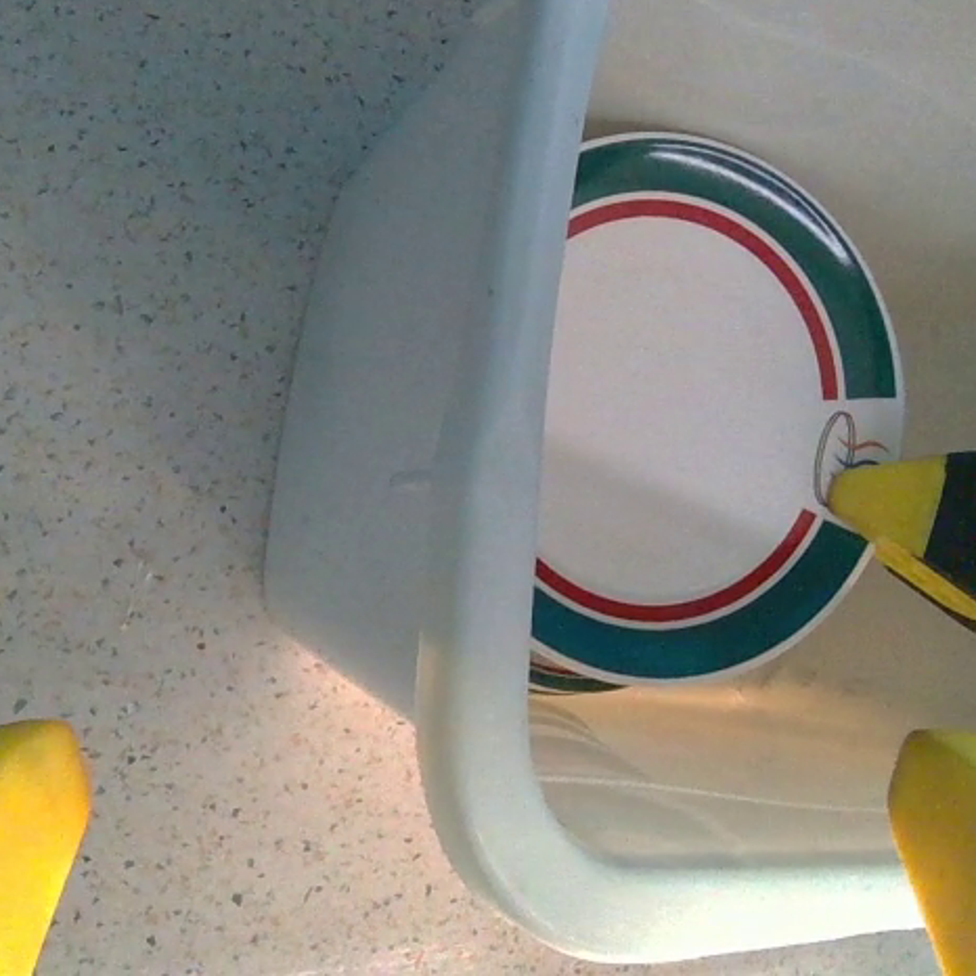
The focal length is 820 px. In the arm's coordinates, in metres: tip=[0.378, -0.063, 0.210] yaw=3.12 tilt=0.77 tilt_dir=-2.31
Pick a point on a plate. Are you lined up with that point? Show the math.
Plate: pixel (727, 369)
Where the gripper would land, going straight down: (155, 621)
Offset right in the picture ≈ 0.173 m
Offset up in the picture ≈ 0.087 m
Picture right, in the arm's axes = (cos(yaw), sin(yaw)) = (cos(3.12), sin(3.12)) = (-1.000, 0.022)
Picture up, in the arm's axes = (-sin(yaw), cos(yaw)) = (-0.022, -1.000)
Move = offset right × picture right + offset up × picture up = 0.173 × (-1.000, 0.022) + 0.087 × (-0.022, -1.000) = (-0.175, -0.083) m
Goal = tip + move = (0.378, -0.063) + (-0.175, -0.083) = (0.203, -0.146) m
Distance to move = √((-0.175)² + (-0.083)²) = 0.194 m
Lined up (within 0.02 m)? 0.194 ≥ 0.02, so no
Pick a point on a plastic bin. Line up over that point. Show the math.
Plastic bin: pixel (964, 126)
Where the gripper would land, going straight down: (155, 621)
Offset right in the picture ≈ 0.206 m
Offset up in the picture ≈ 0.156 m
Picture right, in the arm's axes = (cos(yaw), sin(yaw)) = (cos(3.12), sin(3.12)) = (-1.000, 0.022)
Picture up, in the arm's axes = (-sin(yaw), cos(yaw)) = (-0.022, -1.000)
Move = offset right × picture right + offset up × picture up = 0.206 × (-1.000, 0.022) + 0.156 × (-0.022, -1.000) = (-0.209, -0.151) m
Goal = tip + move = (0.378, -0.063) + (-0.209, -0.151) = (0.169, -0.214) m
Distance to move = √((-0.209)² + (-0.151)²) = 0.258 m
Already lined up (within 0.02 m)? 0.258 ≥ 0.02, so no
